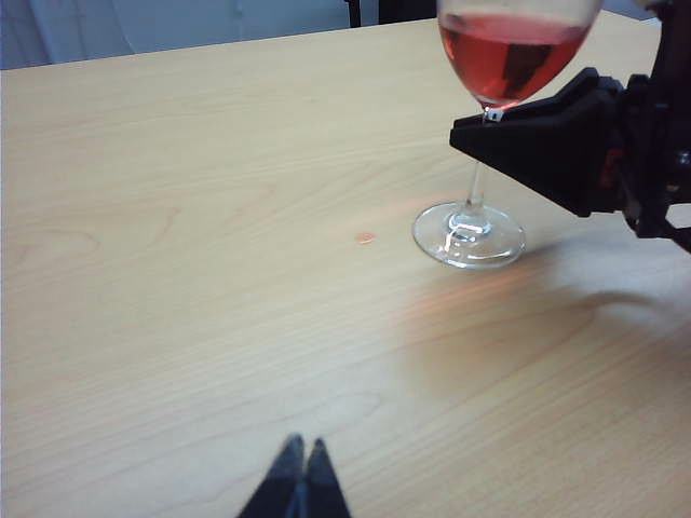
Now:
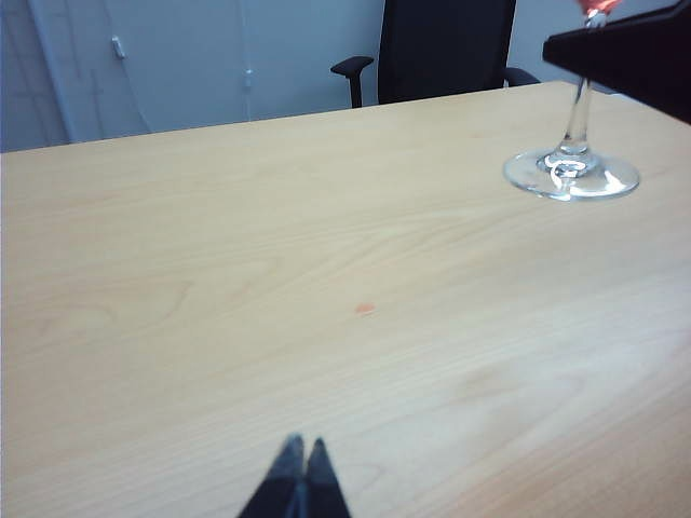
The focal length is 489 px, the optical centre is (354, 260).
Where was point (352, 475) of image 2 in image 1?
[350, 404]
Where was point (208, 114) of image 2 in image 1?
[197, 38]
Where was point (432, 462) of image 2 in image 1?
[433, 392]
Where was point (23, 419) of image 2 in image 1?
[3, 347]
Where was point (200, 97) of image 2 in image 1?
[187, 19]
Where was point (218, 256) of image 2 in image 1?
[207, 181]
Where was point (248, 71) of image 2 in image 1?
out of view
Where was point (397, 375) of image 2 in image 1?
[398, 305]
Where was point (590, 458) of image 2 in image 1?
[597, 389]
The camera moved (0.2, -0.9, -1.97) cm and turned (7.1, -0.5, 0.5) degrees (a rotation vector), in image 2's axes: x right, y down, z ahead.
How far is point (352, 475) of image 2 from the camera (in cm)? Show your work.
Same point in image 1: (350, 404)
Lens distortion: small
With the camera's turn undone = (350, 404) rotated by (-7.1, 0.5, -0.5) degrees = (356, 473)
Parallax in x = 356 - 352 = 4 px, too small to triangulate
Depth ≈ 24.2 cm
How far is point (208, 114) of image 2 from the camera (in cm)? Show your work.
Same point in image 1: (197, 38)
Lens distortion: small
With the camera's turn undone = (197, 38) rotated by (-7.1, 0.5, -0.5) degrees = (207, 109)
Parallax in y = 109 - 114 = -5 px, too small to triangulate
Depth ≈ 176.9 cm
